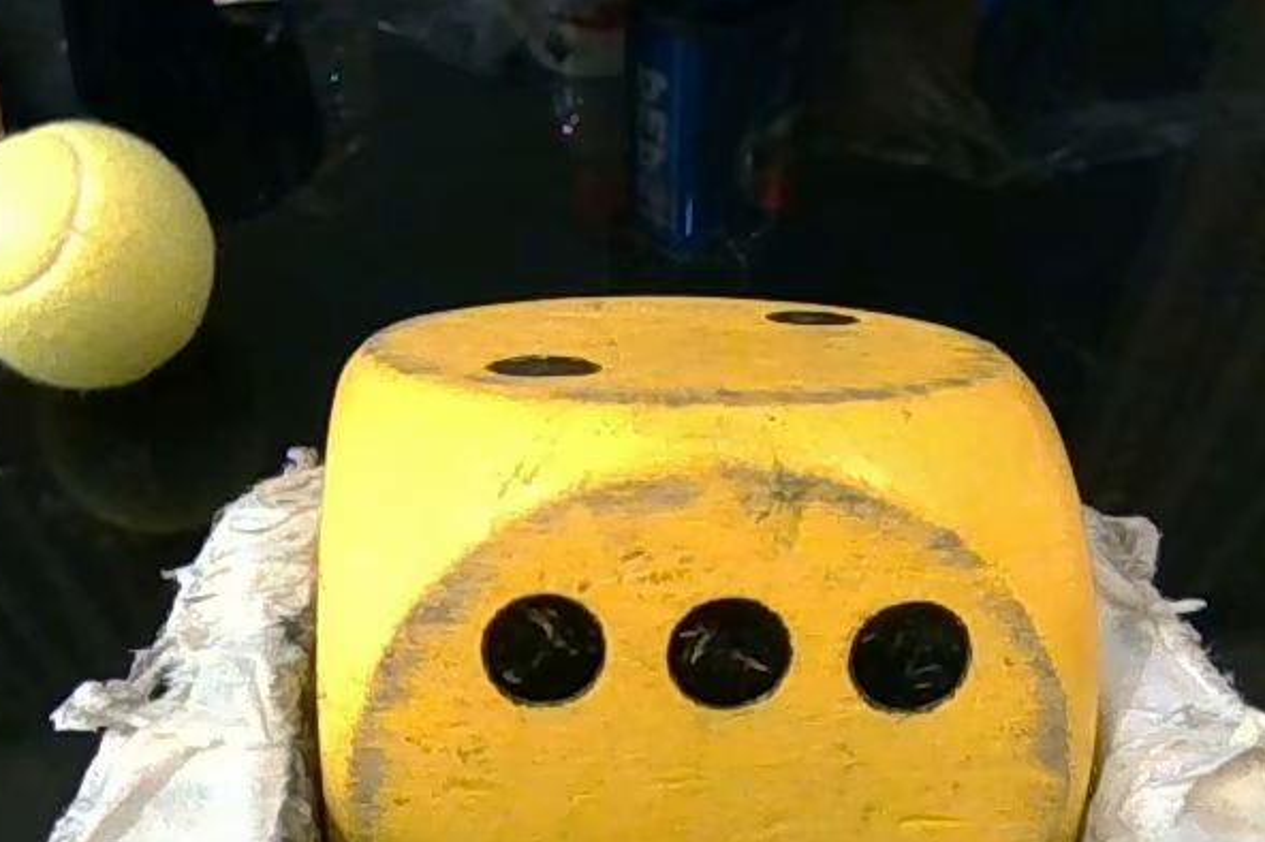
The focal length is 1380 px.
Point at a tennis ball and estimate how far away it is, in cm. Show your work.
Location: (80, 242)
Edge pixels: (80, 122), (80, 390)
Apparent size = 390 - 122 = 268 px
Physical size ≈ 6.4 cm
Depth = focal length * physical size / apparent size = 1380 * 6.4 / 268 = 33.0 cm
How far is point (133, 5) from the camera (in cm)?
46.7
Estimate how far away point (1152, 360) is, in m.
0.361
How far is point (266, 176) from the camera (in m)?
0.416
